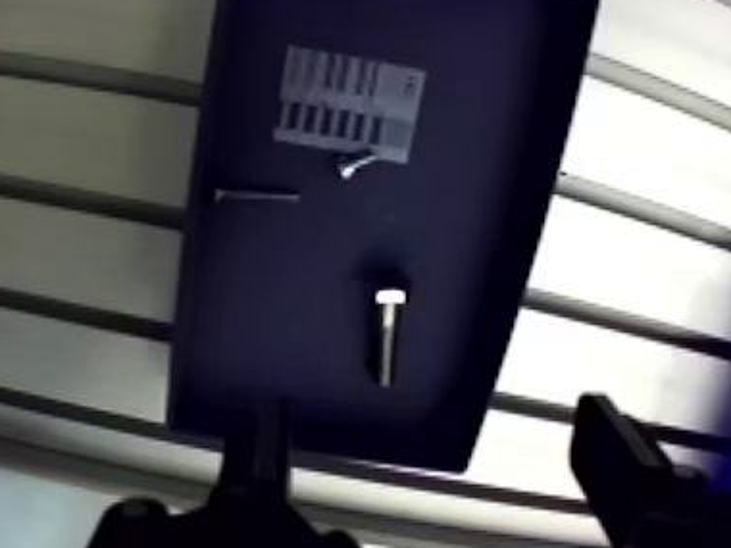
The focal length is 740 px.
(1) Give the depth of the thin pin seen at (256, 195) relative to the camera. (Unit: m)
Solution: about 0.27 meters
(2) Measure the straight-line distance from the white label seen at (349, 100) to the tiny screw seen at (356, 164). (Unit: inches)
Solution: about 1 inch
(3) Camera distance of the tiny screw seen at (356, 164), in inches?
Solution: about 10 inches
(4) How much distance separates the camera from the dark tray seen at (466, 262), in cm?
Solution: about 28 centimeters
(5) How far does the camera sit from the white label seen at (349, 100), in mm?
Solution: about 257 millimeters
